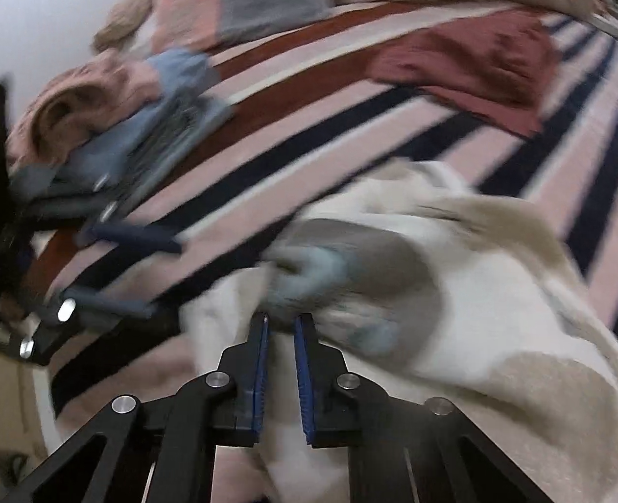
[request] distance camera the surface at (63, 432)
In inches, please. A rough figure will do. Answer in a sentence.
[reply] The surface at (63, 432) is at a depth of 5 in.
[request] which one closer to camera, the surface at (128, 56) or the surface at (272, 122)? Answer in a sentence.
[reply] Between the surface at (128, 56) and the surface at (272, 122), the lens is nearest to the surface at (272, 122).
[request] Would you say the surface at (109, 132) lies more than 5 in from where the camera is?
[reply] yes
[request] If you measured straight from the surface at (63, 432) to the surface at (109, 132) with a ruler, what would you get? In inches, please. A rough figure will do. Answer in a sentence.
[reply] distance from the surface at (63, 432) to the surface at (109, 132) is roughly 10 in
